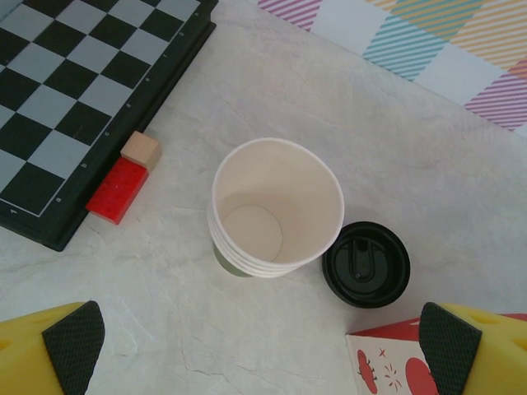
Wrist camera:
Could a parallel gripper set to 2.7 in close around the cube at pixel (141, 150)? Yes.
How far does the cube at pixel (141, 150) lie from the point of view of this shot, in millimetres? 337 mm.
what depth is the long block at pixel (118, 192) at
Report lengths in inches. 12.9 in.
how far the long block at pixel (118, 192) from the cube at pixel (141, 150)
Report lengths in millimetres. 49 mm.
